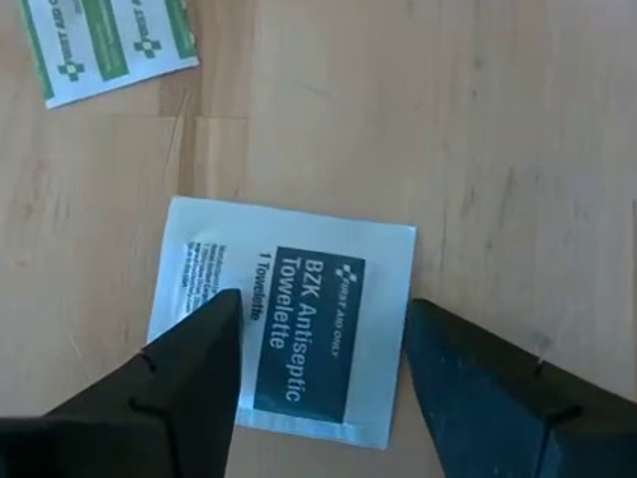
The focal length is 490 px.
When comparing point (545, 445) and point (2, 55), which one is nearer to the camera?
point (545, 445)

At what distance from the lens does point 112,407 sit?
2.32 inches

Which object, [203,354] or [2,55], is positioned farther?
[2,55]

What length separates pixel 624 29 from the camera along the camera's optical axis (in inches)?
4.40

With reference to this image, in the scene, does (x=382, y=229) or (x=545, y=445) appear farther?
(x=382, y=229)

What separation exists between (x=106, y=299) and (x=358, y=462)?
69 millimetres

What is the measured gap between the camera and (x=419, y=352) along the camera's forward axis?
0.099m

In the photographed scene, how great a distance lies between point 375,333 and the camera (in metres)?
0.112

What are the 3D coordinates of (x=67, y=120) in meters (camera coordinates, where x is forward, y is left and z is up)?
(0.114, 0.061, 0.029)

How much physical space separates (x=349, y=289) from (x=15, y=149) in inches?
3.44

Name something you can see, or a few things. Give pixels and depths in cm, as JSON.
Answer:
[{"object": "antiseptic towelette packet", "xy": [285, 320], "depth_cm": 11.1}, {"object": "table", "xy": [551, 108], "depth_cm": 11.3}]

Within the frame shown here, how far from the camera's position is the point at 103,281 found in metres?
0.114

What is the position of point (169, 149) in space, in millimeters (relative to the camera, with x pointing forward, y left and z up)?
(115, 36, 21)

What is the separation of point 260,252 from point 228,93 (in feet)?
0.126

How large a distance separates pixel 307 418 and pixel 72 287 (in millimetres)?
63

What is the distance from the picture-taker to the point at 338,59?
11.4cm

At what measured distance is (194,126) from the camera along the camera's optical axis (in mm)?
115

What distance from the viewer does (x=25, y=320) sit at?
0.113 m
